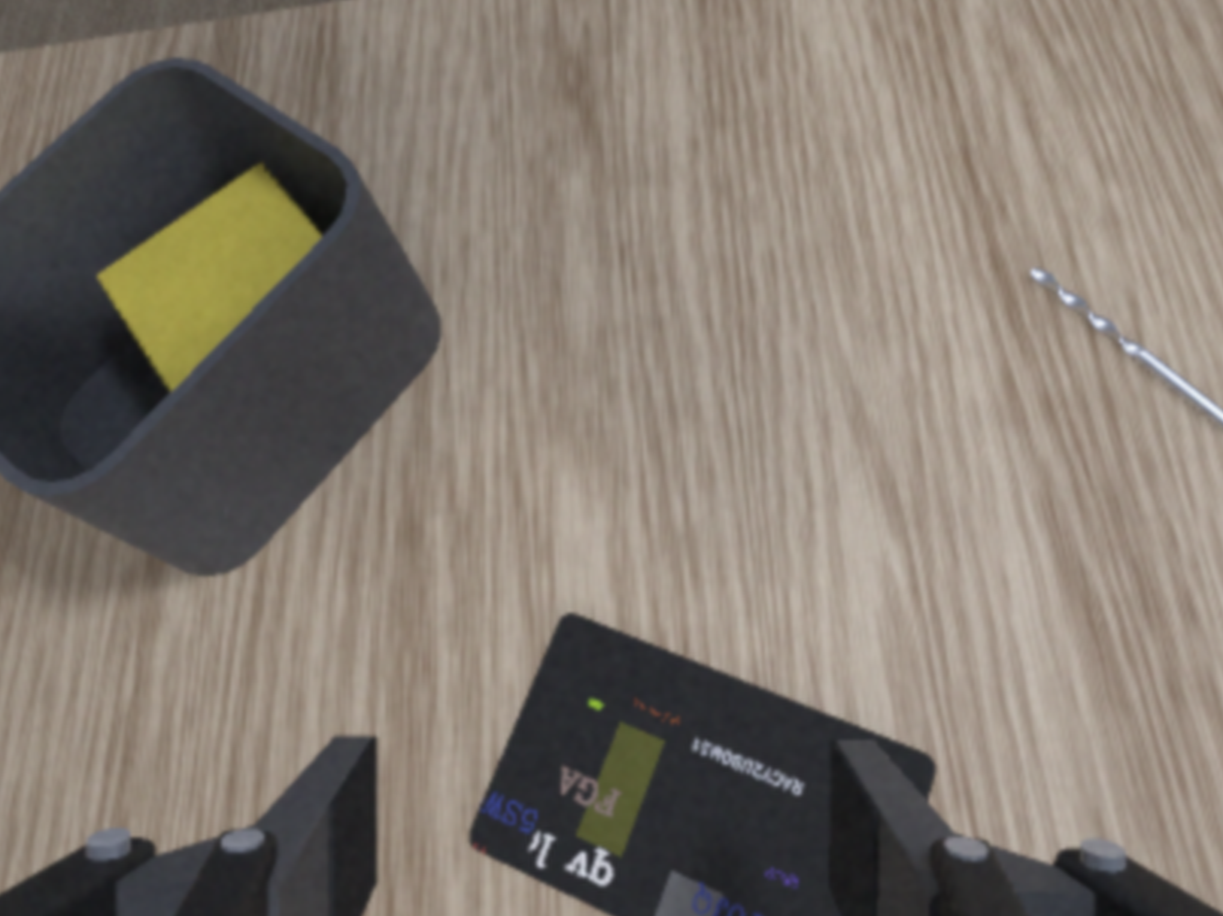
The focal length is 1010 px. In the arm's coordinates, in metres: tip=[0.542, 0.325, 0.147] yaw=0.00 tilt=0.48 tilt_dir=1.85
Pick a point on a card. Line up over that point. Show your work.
Card: pixel (684, 811)
Going straight down, the gripper lands at: (645, 824)
Error right in the picture: about 0.009 m
Error up in the picture: about 0.003 m
Picture right, in the arm's axes = (cos(yaw), sin(yaw)) = (cos(0.00), sin(0.00)) = (1.000, 0.000)
Picture up, in the arm's axes = (-sin(yaw), cos(yaw)) = (0.000, 1.000)
Move = error right * picture right + error up * picture up = 0.009 * (1.000, 0.000) + 0.003 * (0.000, 1.000) = (0.009, 0.003) m
New position = tip + move = (0.542, 0.325) + (0.009, 0.003) = (0.551, 0.328) m
Distance to move = sqrt(0.009^2 + 0.003^2) = 0.009 m
Already lined up (within 0.02 m)? 0.009 < 0.02, so yes
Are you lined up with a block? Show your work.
Block: pixel (207, 271)
Going straight down, the gripper lands at: (645, 824)
Error right in the picture: about -0.099 m
Error up in the picture: about 0.120 m
Picture right, in the arm's axes = (cos(yaw), sin(yaw)) = (cos(0.00), sin(0.00)) = (1.000, 0.000)
Picture up, in the arm's axes = (-sin(yaw), cos(yaw)) = (0.000, 1.000)
Move = error right * picture right + error up * picture up = -0.099 * (1.000, 0.000) + 0.120 * (0.000, 1.000) = (-0.099, 0.120) m
New position = tip + move = (0.542, 0.325) + (-0.099, 0.120) = (0.443, 0.445) m
Distance to move = sqrt((-0.099)^2 + 0.120^2) = 0.156 m
Lined up (within 0.02 m)? 0.156 >= 0.02, so no
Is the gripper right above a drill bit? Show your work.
Drill bit: pixel (1139, 353)
Going straight down, the gripper lands at: (645, 824)
Error right in the picture: about 0.117 m
Error up in the picture: about 0.102 m
Picture right, in the arm's axes = (cos(yaw), sin(yaw)) = (cos(0.00), sin(0.00)) = (1.000, 0.000)
Picture up, in the arm's axes = (-sin(yaw), cos(yaw)) = (0.000, 1.000)
Move = error right * picture right + error up * picture up = 0.117 * (1.000, 0.000) + 0.102 * (0.000, 1.000) = (0.117, 0.102) m
New position = tip + move = (0.542, 0.325) + (0.117, 0.102) = (0.659, 0.427) m
Distance to move = sqrt(0.117^2 + 0.102^2) = 0.155 m
Lined up (within 0.02 m)? 0.155 >= 0.02, so no
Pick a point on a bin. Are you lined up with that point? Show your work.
Bin: pixel (86, 371)
Going straight down, the gripper lands at: (645, 824)
Error right in the picture: about -0.151 m
Error up in the picture: about 0.113 m
Picture right, in the arm's axes = (cos(yaw), sin(yaw)) = (cos(0.00), sin(0.00)) = (1.000, 0.000)
Picture up, in the arm's axes = (-sin(yaw), cos(yaw)) = (0.000, 1.000)
Move = error right * picture right + error up * picture up = -0.151 * (1.000, 0.000) + 0.113 * (0.000, 1.000) = (-0.151, 0.113) m
New position = tip + move = (0.542, 0.325) + (-0.151, 0.113) = (0.391, 0.438) m
Distance to move = sqrt((-0.151)^2 + 0.113^2) = 0.189 m
Lined up (within 0.02 m)? 0.189 >= 0.02, so no
